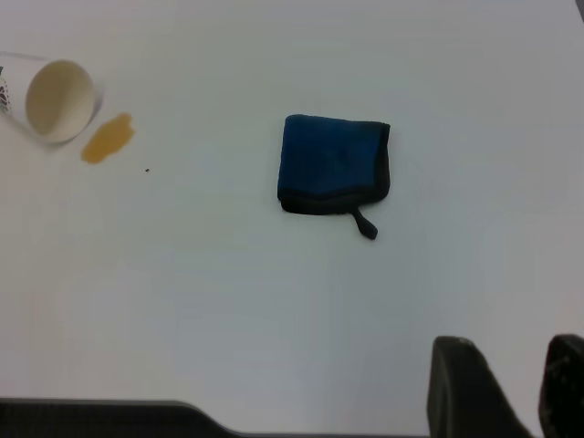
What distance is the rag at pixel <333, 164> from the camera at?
58.1 cm
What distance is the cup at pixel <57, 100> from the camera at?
62.3 cm
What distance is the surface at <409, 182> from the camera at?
58.5 cm
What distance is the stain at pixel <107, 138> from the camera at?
63.0 cm
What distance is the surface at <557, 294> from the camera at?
51.5 cm
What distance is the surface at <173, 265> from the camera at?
54.2 cm
